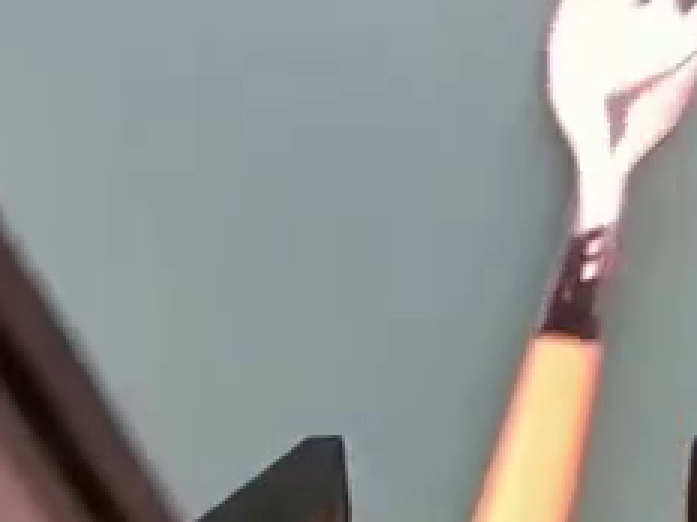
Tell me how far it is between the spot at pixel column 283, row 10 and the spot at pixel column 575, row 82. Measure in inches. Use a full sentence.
Going straight from the spot at pixel column 283, row 10 to the spot at pixel column 575, row 82 covers 2 in.
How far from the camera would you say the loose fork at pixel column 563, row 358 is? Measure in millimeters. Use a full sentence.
The distance from the camera to the loose fork at pixel column 563, row 358 is 152 mm.
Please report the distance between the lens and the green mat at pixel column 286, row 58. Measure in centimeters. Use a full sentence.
Looking through the camera, the green mat at pixel column 286, row 58 is about 15 cm away.
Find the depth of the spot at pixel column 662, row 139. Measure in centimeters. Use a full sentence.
The estimated depth of the spot at pixel column 662, row 139 from the camera is 15 cm.
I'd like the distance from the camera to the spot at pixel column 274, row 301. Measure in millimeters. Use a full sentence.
The distance from the camera to the spot at pixel column 274, row 301 is 157 mm.
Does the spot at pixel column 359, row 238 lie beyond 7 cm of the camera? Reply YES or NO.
YES
